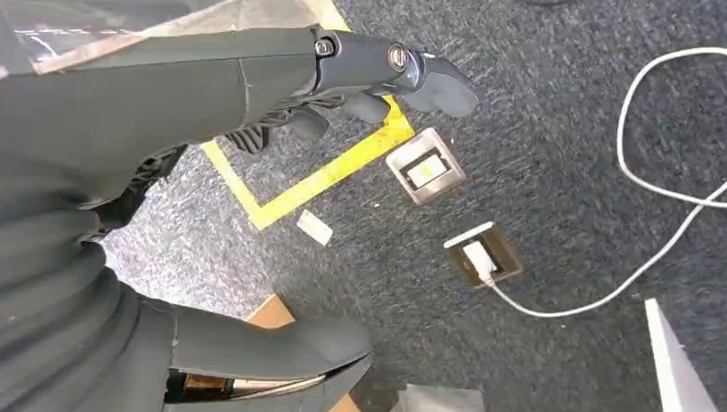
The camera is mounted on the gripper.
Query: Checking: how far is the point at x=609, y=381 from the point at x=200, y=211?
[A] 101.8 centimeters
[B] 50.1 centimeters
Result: A
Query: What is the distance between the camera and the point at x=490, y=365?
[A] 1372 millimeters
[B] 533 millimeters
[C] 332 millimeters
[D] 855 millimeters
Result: D
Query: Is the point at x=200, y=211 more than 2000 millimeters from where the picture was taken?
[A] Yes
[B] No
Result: B
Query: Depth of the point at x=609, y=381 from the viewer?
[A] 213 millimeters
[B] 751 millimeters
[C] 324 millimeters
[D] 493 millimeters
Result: B
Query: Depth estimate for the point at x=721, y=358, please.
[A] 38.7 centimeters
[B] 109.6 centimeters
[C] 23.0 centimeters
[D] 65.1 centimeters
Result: D
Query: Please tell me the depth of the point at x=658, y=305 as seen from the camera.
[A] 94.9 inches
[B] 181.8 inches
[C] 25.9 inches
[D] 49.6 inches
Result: C
